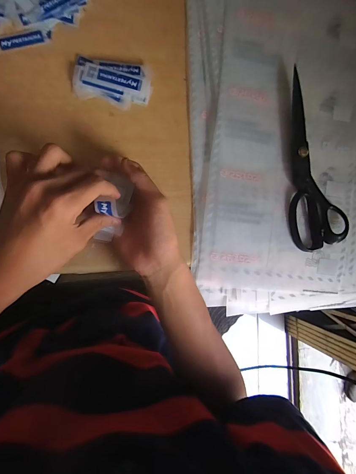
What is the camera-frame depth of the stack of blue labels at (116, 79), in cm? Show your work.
Edges: (72, 77), (151, 89)
Physical size across the view ~ 9.8 cm
Size in pixels = sqrt((151 - 72)**2 + (89 - 77)**2) = 80 px
Focal length ~ 270 px
Distance = focal length * physical size / size in pixels = 270 * 9.8 / 80 = 33.1 cm
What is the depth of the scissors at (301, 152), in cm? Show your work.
Edges: (293, 69), (347, 233)
Physical size across the view ~ 23.7 cm
Size in pixels = sqrt((347 - 293)**2 + (233 - 69)**2) = 173 px
Distance = focal length * physical size / size in pixels = 270 * 23.7 / 173 = 37.0 cm
